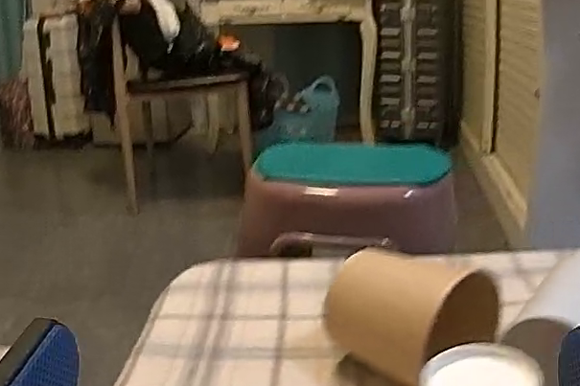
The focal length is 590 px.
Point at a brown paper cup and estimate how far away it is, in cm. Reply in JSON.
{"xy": [394, 308], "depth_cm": 33.2}
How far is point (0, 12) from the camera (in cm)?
296.9
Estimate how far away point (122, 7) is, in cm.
172.7
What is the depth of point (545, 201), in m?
1.343
